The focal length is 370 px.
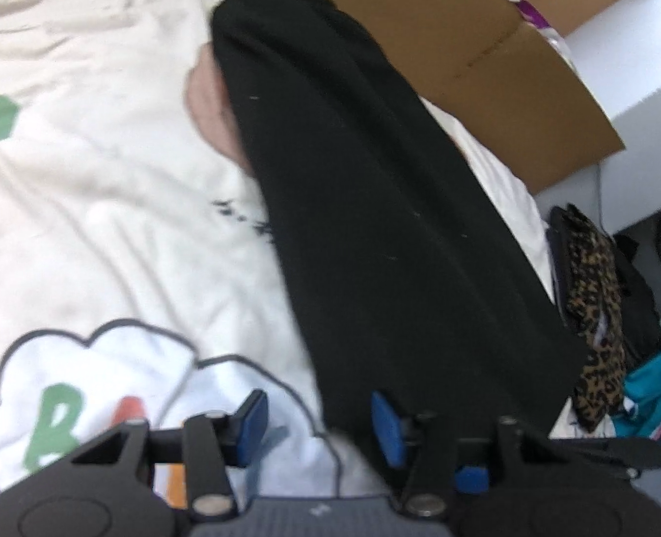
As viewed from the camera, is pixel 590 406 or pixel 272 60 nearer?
pixel 272 60

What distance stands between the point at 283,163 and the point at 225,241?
0.206ft

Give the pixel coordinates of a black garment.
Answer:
(372, 211)

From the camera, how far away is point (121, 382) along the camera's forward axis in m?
0.13

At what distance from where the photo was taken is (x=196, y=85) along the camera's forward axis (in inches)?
8.63

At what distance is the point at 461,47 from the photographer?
369mm

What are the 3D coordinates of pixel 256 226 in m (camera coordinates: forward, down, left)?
(0.200, -0.024, 0.041)

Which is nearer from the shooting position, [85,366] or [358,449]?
[85,366]

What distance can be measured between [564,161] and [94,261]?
1.764 feet

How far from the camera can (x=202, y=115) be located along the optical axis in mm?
211

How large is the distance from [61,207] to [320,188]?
0.15m

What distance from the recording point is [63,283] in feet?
0.42

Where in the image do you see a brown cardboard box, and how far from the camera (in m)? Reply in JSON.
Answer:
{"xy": [496, 55], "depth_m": 0.359}

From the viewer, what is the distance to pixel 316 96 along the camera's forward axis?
0.23 m

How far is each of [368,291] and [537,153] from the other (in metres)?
0.39

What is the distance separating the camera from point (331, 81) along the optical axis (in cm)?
24.7

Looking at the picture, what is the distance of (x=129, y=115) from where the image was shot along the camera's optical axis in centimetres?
18.2

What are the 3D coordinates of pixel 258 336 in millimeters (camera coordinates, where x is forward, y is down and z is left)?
(171, 33, 35)

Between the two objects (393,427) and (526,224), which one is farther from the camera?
(526,224)

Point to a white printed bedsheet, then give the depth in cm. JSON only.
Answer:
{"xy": [78, 211], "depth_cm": 14.4}
